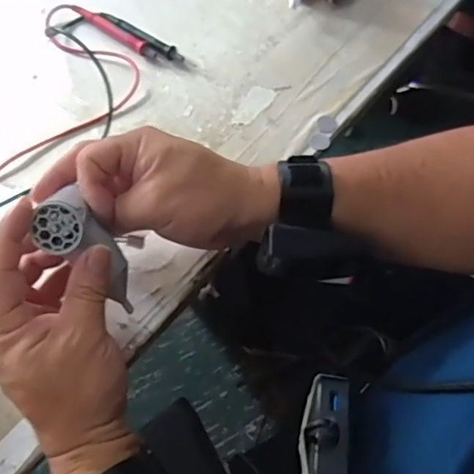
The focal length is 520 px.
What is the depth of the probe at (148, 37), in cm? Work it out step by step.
Endpoints: (108, 13), (183, 63)
Real size ≈ 9.1 cm
Size in the image = √((183 - 108)² + (63 - 13)²) = 90 px
Depth = focal length · real size / size in the image = 520 · 9.1 / 90 = 52.6 cm
